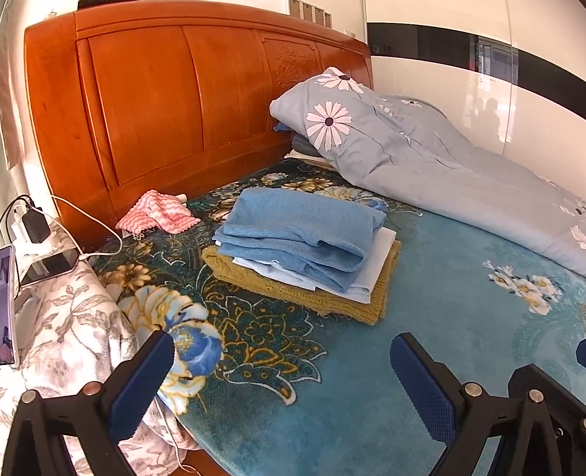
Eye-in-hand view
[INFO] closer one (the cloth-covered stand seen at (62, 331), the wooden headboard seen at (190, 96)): the cloth-covered stand
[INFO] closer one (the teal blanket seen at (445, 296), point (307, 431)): point (307, 431)
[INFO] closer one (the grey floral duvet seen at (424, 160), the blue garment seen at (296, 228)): the blue garment
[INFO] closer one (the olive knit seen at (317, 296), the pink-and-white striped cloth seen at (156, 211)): the olive knit
